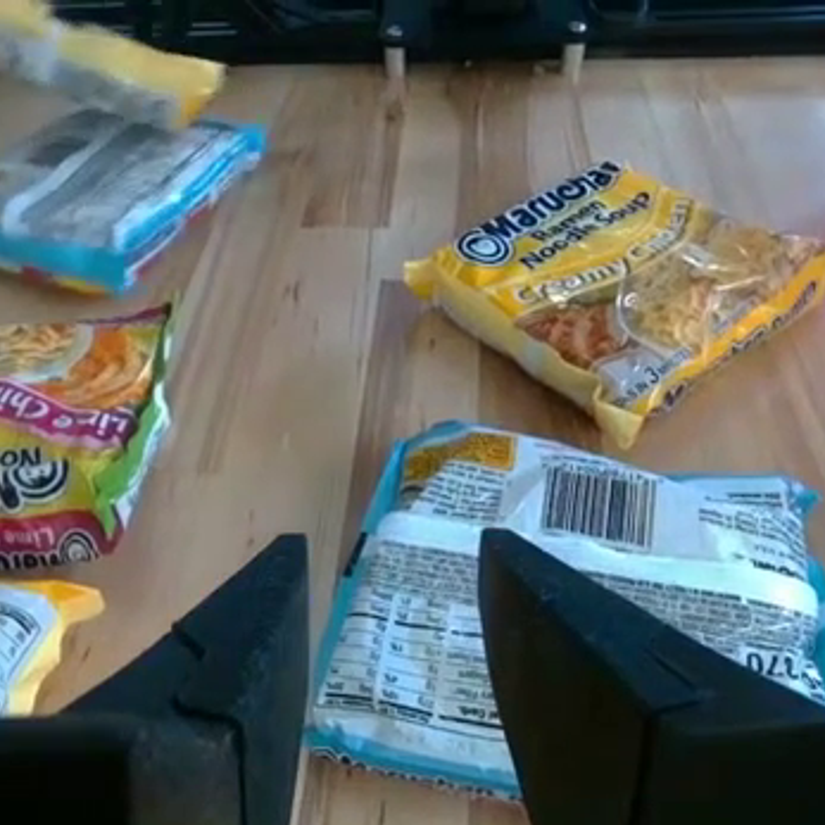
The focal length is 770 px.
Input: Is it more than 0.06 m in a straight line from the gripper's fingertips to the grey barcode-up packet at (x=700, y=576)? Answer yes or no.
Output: yes
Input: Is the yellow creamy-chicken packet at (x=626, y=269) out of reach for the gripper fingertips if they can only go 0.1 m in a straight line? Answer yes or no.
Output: yes
